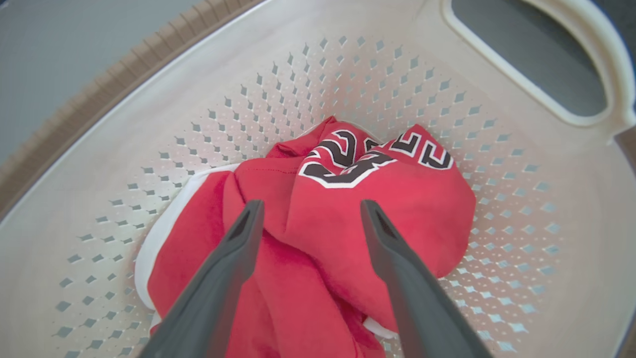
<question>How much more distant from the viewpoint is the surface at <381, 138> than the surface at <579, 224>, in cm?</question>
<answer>Roughly 10.7 cm.</answer>
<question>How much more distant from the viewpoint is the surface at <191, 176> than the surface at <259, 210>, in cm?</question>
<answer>Roughly 7.9 cm.</answer>
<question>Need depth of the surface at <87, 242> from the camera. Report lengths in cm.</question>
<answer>Roughly 13.2 cm.</answer>
